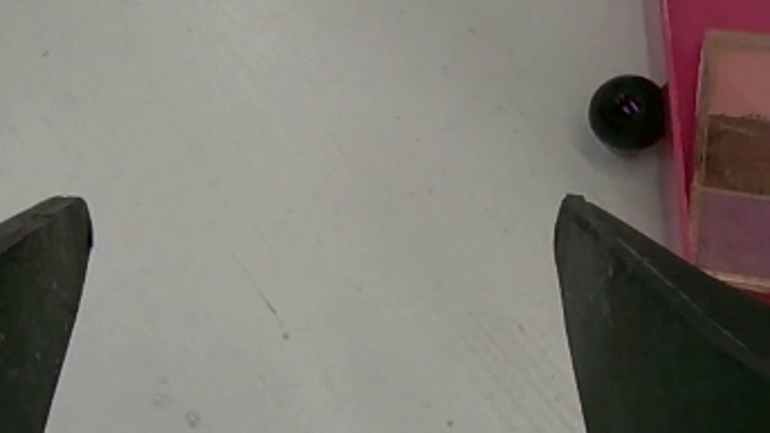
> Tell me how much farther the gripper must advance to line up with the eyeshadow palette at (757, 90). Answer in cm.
about 14.8 cm
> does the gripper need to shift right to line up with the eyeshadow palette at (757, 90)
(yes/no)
yes
